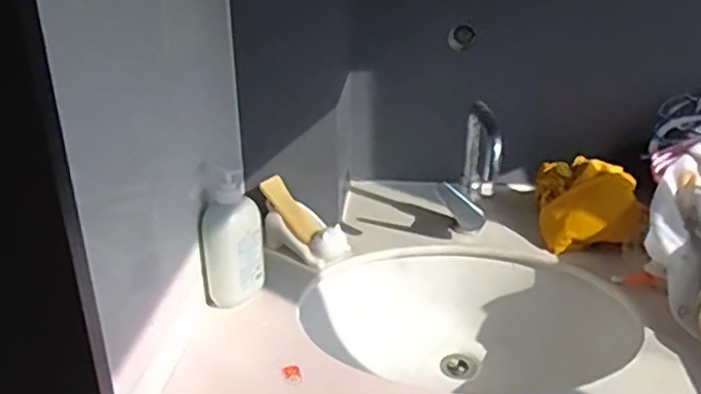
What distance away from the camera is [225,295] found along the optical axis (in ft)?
3.180

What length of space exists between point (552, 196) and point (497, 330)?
24.3 centimetres

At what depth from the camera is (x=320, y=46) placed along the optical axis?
114.4 centimetres

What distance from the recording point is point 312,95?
1.187m

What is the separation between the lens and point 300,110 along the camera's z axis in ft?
3.911

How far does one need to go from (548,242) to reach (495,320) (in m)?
0.160

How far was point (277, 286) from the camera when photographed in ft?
3.549

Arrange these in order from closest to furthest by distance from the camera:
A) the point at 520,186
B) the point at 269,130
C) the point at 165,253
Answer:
the point at 165,253 < the point at 269,130 < the point at 520,186

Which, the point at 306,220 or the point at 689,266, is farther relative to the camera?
the point at 306,220

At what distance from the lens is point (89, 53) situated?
73.0 centimetres

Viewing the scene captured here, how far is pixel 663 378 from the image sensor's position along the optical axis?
847 millimetres

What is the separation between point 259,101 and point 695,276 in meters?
0.715

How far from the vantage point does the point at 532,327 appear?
1.103 meters

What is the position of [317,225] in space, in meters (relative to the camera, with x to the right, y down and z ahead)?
(-0.055, 0.047, 1.128)

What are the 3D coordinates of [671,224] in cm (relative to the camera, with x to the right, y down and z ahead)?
(48.0, 4.1, 101.7)

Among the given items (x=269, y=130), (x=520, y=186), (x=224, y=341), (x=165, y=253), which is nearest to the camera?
(x=224, y=341)

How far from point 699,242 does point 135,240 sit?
2.777 ft

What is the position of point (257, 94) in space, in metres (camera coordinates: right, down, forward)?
(-0.155, -0.171, 1.135)

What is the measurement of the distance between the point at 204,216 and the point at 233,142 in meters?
0.185

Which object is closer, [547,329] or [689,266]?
[689,266]

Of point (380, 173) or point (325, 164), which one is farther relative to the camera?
point (380, 173)

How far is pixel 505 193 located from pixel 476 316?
29.3cm

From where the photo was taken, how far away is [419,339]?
3.706ft
